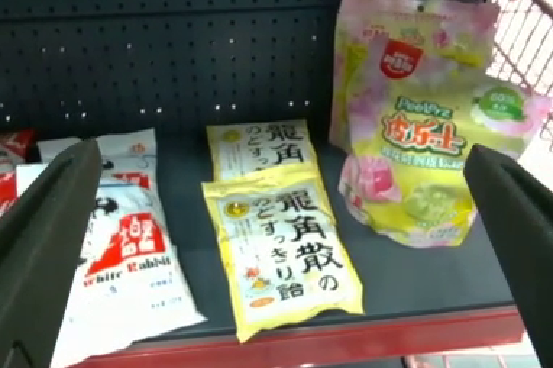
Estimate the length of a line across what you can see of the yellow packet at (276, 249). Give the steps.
Real size ~ 11.7 cm
Endpoints: (223, 262), (336, 235)
Apparent size = sqrt((336 - 223)**2 + (262 - 235)**2) = 116 px
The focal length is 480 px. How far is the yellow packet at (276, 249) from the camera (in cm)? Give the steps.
Distance = focal length * real size / apparent size = 480 * 11.7 / 116 = 48.4 cm
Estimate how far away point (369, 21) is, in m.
0.493
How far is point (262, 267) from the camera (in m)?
0.464
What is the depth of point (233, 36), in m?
0.540
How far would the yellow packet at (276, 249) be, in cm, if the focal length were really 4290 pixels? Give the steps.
Distance = focal length * real size / apparent size = 4290 * 11.7 / 116 = 432.7 cm
